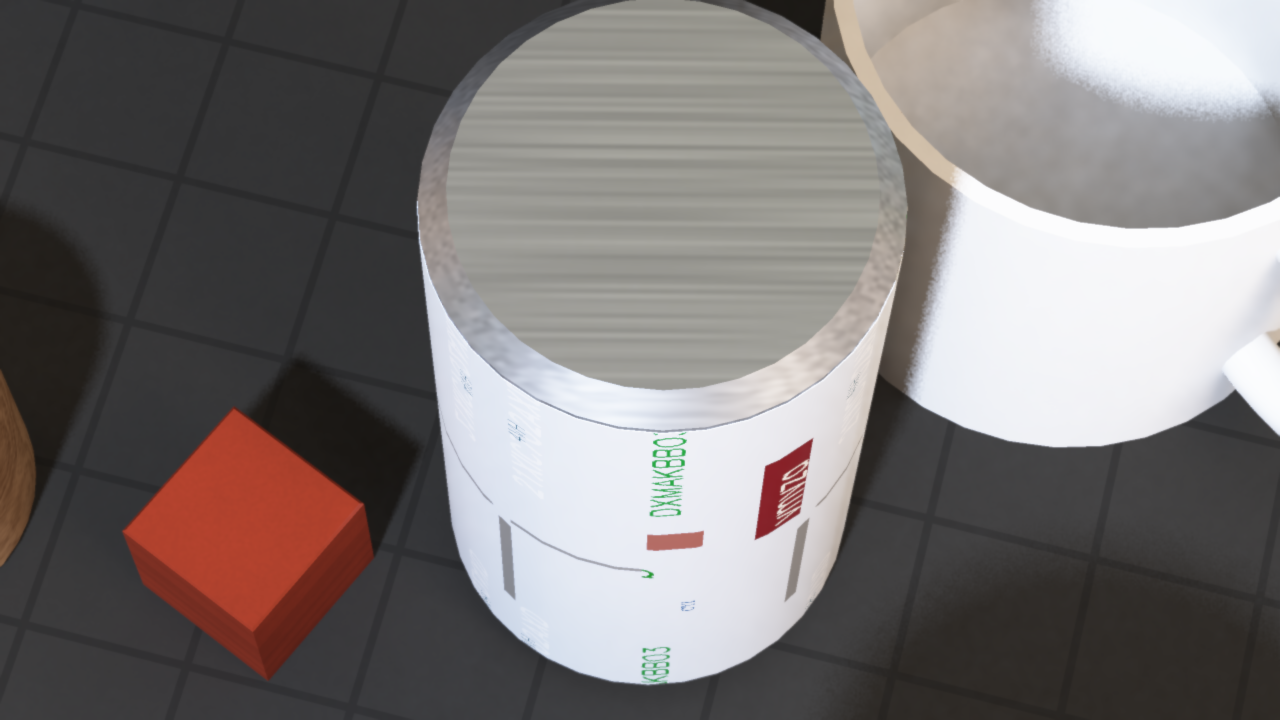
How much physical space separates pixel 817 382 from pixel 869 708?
119mm

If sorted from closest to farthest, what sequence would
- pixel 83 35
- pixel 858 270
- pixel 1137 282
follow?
pixel 858 270, pixel 1137 282, pixel 83 35

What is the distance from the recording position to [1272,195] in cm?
56.2

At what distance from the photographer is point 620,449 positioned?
16.88 inches

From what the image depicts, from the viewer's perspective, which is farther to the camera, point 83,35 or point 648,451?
point 83,35

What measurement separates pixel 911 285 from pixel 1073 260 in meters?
0.041

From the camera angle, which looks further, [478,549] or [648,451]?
[478,549]

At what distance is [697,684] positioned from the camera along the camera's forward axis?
53.1cm

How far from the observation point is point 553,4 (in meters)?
0.580

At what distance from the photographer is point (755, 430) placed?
428mm

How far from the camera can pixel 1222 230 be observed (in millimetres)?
474

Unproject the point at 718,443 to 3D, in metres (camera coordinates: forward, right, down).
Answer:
(0.428, 0.010, 0.011)

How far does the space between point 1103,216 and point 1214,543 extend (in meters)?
0.061

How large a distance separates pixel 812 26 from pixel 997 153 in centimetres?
4.2

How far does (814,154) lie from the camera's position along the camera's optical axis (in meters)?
0.433

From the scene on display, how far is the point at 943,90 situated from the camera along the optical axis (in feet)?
1.868

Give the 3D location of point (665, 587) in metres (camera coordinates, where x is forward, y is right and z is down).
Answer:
(0.481, 0.004, 0.034)
